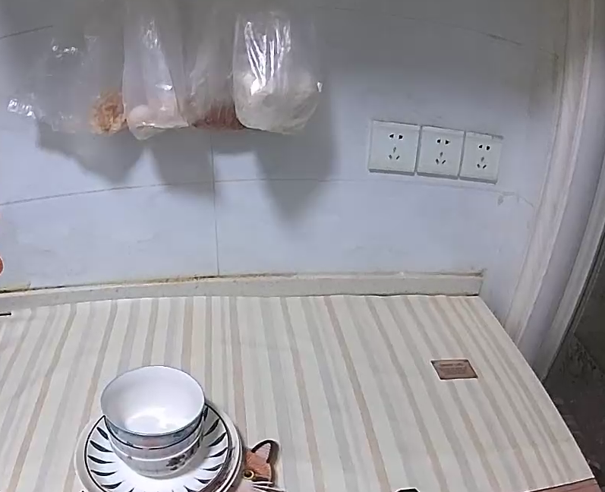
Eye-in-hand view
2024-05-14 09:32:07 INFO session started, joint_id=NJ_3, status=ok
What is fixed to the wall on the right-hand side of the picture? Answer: Three white electrical sockets
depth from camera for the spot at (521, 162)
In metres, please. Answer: The camera is 0.904 metres from the spot at (521, 162).
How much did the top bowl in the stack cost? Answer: Can't tell from the photo
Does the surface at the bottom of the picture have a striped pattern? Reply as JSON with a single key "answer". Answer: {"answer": "yes"}
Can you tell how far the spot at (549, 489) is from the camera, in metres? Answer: 0.561 metres or so.
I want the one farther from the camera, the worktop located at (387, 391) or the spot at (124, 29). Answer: Farther: the worktop located at (387, 391)
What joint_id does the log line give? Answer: NJ_3
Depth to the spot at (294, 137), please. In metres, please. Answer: Roughly 0.806 metres.
